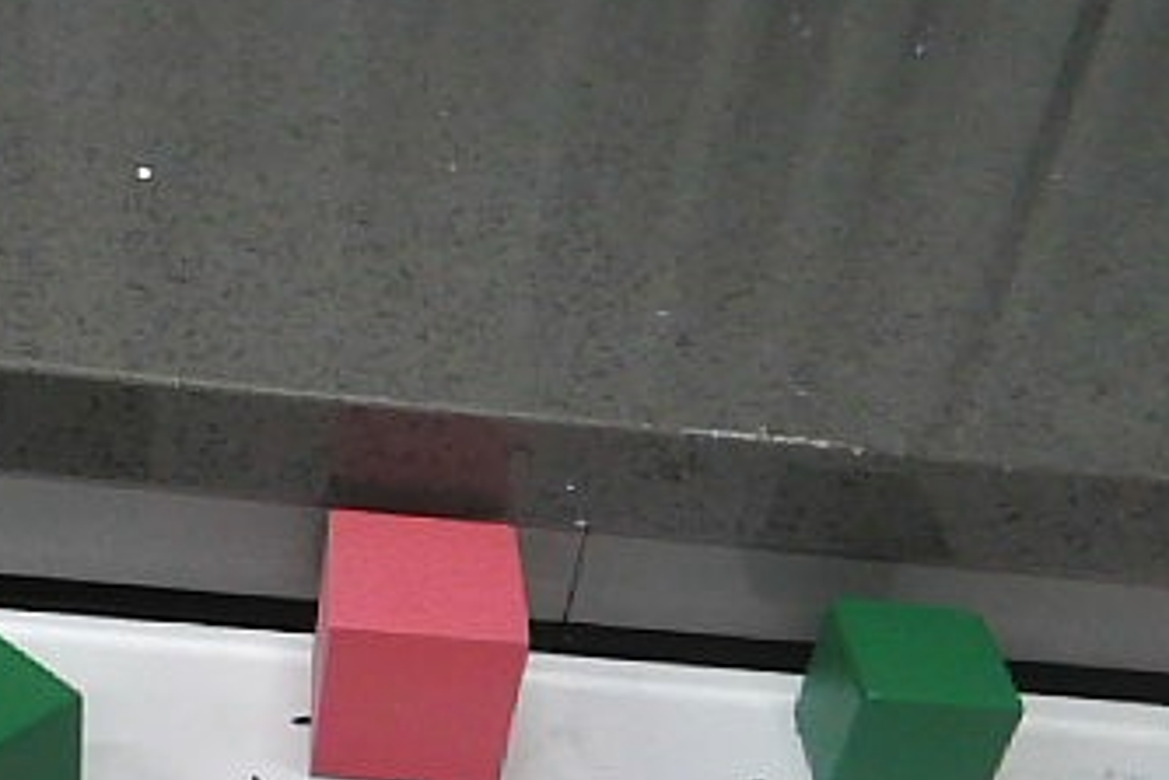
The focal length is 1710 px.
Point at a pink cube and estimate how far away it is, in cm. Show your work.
Pixel: (421, 610)
Edges: (316, 642), (522, 659)
Apparent span = sqrt((522 - 316)^2 + (659 - 642)^2) = 207 px
Physical span ≈ 6.0 cm
Distance from the camera = focal length * physical span / apparent span = 1710 * 6.0 / 207 = 49.6 cm
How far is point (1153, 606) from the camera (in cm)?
57.4
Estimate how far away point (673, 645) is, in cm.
58.8
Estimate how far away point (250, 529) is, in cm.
56.2
